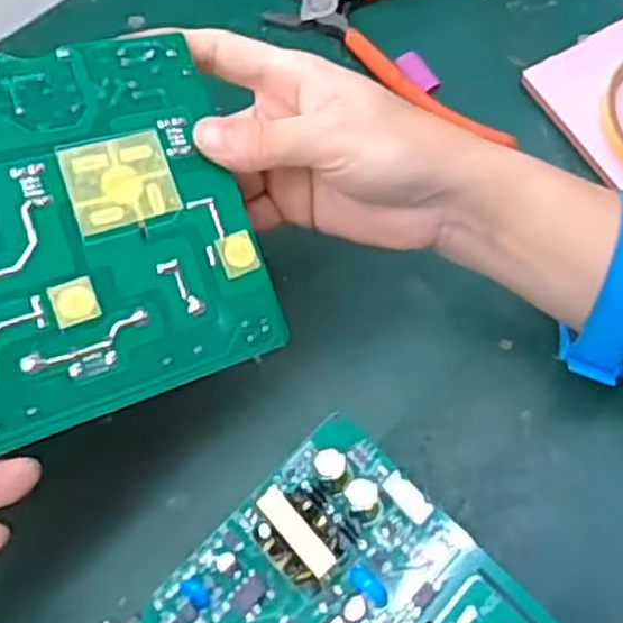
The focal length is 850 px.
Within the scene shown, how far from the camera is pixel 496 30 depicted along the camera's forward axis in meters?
0.41

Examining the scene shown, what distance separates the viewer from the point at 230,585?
0.836 feet

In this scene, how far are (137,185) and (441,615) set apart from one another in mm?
157

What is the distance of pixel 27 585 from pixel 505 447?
0.18m

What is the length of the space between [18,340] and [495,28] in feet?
0.92

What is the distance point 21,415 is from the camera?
0.26 meters

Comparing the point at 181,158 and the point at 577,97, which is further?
the point at 577,97

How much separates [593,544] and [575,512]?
13 millimetres

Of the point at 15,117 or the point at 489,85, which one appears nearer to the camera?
the point at 15,117

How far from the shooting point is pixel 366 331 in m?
0.36

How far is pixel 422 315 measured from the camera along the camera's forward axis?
360 mm

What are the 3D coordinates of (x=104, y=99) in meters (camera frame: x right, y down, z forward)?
(-0.067, -0.070, 0.276)

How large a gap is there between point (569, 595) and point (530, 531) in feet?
0.08

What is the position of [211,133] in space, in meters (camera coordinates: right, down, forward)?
(-0.033, -0.060, 0.282)

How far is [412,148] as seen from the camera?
0.896ft

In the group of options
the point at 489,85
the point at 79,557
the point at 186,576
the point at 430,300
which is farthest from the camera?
the point at 489,85

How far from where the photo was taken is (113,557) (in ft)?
1.09

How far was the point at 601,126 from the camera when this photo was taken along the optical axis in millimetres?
372

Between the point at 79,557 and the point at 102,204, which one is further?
the point at 79,557

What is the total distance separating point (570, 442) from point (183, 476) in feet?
0.49

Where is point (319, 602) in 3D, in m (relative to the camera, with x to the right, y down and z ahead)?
(0.003, 0.078, 0.251)

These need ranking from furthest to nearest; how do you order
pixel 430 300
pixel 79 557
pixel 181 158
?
pixel 430 300, pixel 79 557, pixel 181 158

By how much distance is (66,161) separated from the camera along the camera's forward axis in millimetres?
269
